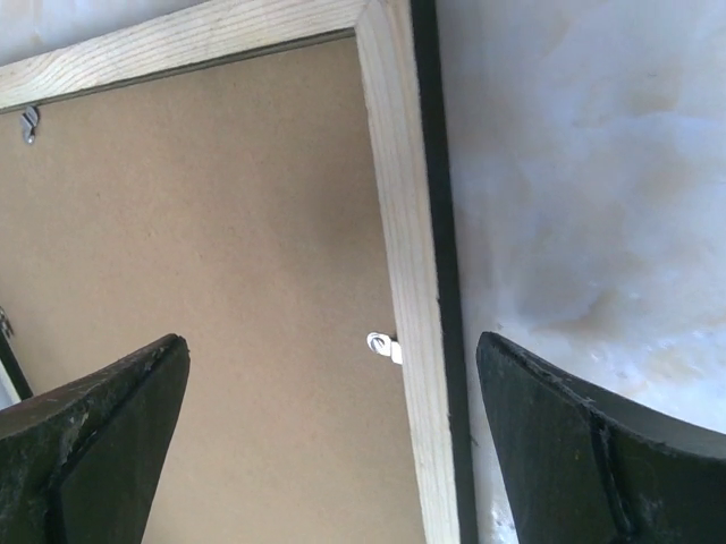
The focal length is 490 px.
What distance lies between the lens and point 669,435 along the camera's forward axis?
0.250ft

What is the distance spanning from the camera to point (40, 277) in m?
0.296

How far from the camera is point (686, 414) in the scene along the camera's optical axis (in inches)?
5.86

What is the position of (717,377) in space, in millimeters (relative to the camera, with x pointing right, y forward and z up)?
(100, 141, -30)

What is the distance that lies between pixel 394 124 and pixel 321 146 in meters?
0.032

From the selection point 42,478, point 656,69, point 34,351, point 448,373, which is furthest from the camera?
point 34,351

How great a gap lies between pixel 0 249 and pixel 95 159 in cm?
14.2

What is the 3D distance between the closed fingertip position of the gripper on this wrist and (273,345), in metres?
0.077

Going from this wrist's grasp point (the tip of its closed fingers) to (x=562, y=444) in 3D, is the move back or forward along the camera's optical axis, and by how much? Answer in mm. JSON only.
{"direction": "back", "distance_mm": 54}

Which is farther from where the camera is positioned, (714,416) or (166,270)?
(166,270)

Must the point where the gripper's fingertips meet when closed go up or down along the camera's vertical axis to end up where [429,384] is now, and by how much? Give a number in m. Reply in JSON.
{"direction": "down", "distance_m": 0.019}

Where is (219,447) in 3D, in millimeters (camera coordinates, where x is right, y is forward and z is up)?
(-82, 275, -100)

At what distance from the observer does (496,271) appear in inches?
6.25

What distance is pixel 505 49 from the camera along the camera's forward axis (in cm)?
13.2

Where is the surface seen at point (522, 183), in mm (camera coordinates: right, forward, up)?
(46, 144, 26)

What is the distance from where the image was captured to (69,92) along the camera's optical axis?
0.208 metres

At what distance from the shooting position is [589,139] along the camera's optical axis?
0.132m

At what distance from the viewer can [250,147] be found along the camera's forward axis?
0.591 feet

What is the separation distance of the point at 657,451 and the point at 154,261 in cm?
22.0

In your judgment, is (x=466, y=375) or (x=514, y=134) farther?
(x=466, y=375)

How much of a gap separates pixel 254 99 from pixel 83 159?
11.2cm

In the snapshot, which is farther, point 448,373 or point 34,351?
point 34,351

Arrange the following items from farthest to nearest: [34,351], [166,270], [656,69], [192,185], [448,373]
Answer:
[34,351], [166,270], [192,185], [448,373], [656,69]

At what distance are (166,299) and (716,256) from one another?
223 millimetres

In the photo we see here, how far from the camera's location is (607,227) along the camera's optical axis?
0.138 m

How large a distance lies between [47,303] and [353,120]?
258 mm

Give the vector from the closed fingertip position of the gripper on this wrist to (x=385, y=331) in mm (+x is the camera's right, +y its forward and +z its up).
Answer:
(18, 37, -1)
